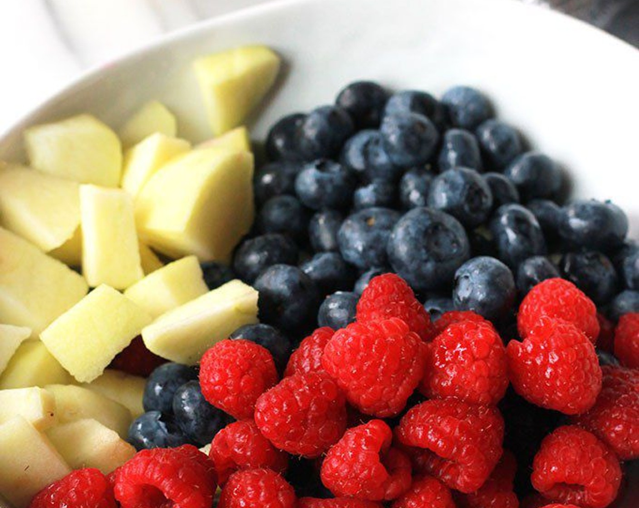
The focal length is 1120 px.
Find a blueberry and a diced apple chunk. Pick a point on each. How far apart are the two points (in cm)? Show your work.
Blueberry: at (427, 248), depth ≈ 23.6 cm
Diced apple chunk: at (198, 205), depth ≈ 25.3 cm
Difference across the image ≈ 5.1 cm
Depth difference = 25.3 - 23.6 = 1.7 cm
Total distance = √(difference across the image² + depth difference²) = √(5.1² + 1.7²) = 5.4 cm
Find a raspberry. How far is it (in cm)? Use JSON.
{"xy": [454, 441], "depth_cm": 19.7}
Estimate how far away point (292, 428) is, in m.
0.20
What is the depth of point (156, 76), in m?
0.28
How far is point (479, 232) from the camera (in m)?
0.25
